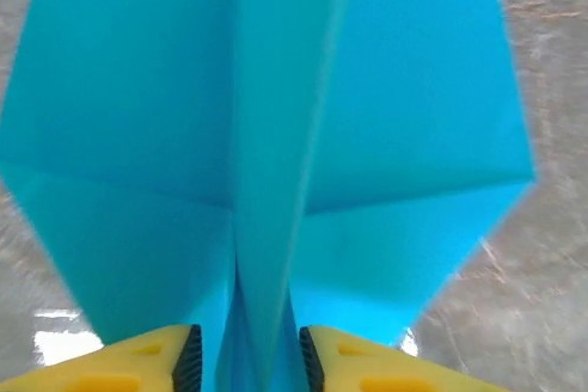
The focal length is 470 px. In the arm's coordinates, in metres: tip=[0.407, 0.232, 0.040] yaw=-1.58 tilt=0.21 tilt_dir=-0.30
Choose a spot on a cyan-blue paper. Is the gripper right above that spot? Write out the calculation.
Cyan-blue paper: pixel (238, 214)
Going straight down, the gripper lands at: (246, 300)
Offset right in the picture ≈ -0.002 m
Offset up in the picture ≈ 0.022 m
Picture right, in the arm's axes = (cos(yaw), sin(yaw)) = (cos(-1.58), sin(-1.58)) = (-0.009, -1.000)
Picture up, in the arm's axes = (-sin(yaw), cos(yaw)) = (1.000, -0.009)
Move = offset right × picture right + offset up × picture up = -0.002 × (-0.009, -1.000) + 0.022 × (1.000, -0.009) = (0.022, 0.002) m
Target = tip + move = (0.407, 0.232) + (0.022, 0.002) = (0.429, 0.234) m
Length of the move = √(0.022² + 0.002²) = 0.022 m
Lined up (within 0.02 m)? 0.022 ≥ 0.02, so no
